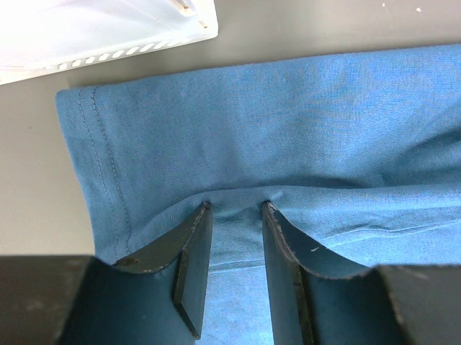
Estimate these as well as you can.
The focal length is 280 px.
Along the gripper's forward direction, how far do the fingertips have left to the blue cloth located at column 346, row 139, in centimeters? 1.4
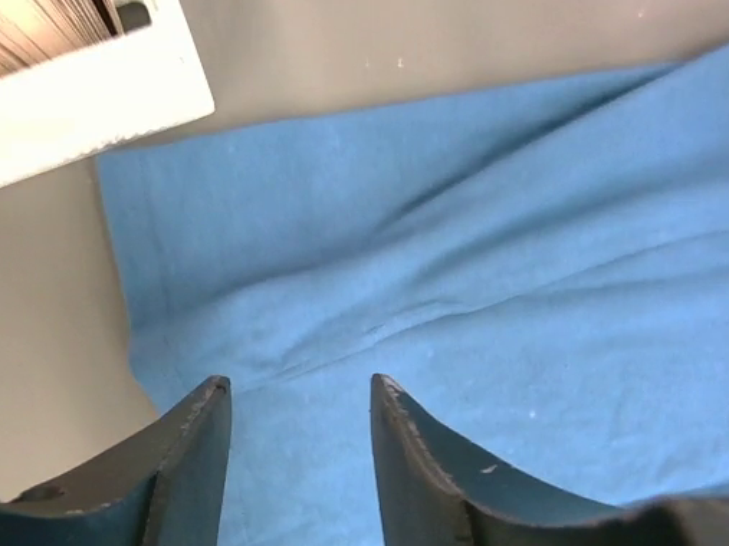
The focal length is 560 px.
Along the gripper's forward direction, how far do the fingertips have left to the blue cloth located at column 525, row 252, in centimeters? 10.9
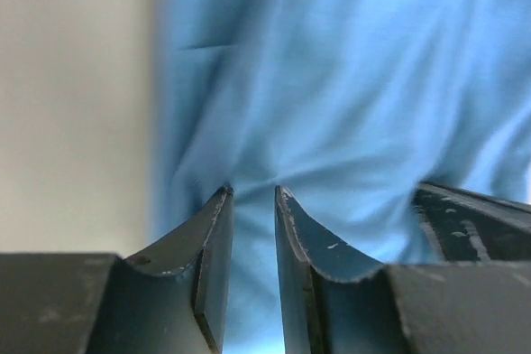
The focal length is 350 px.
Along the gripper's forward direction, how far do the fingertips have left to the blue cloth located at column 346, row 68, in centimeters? 3.9
